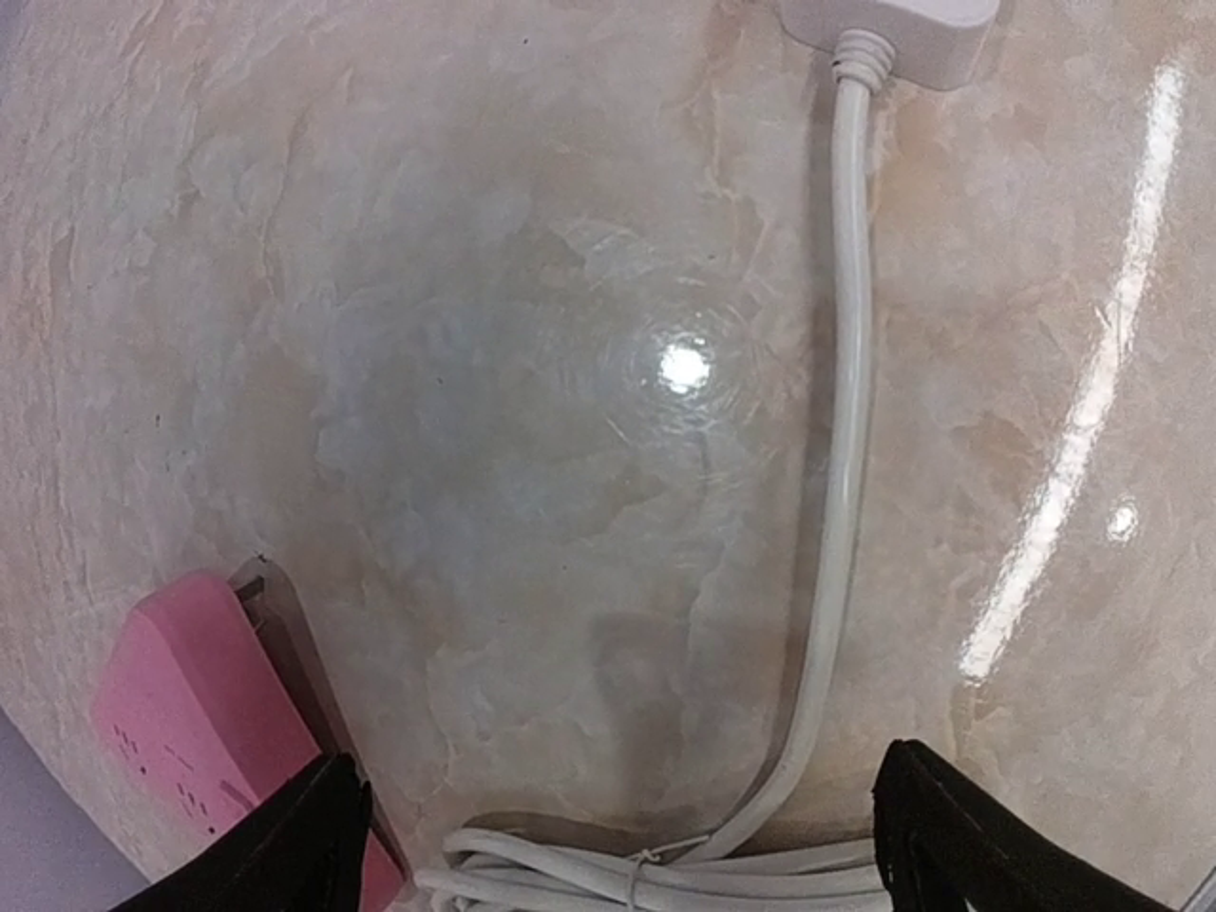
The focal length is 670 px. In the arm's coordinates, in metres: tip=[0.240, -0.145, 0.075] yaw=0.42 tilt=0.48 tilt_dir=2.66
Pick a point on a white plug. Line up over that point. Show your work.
White plug: pixel (939, 37)
Spot straight below the gripper: (703, 637)
Gap right in the image ≈ 0.058 m
Gap up in the image ≈ 0.133 m
Image right, in the arm's axes = (cos(yaw), sin(yaw)) = (cos(0.42), sin(0.42)) = (0.913, 0.408)
Image up, in the arm's axes = (-sin(yaw), cos(yaw)) = (-0.408, 0.913)
Move = gap right × image right + gap up × image up = 0.058 × (0.913, 0.408) + 0.133 × (-0.408, 0.913) = (-0.001, 0.145) m
Goal = tip + move = (0.240, -0.145) + (-0.001, 0.145) = (0.239, 0.000) m
Distance to move = √((-0.001)² + 0.145²) = 0.145 m
Lined up to begin with (within 0.02 m)? 0.145 ≥ 0.02, so no
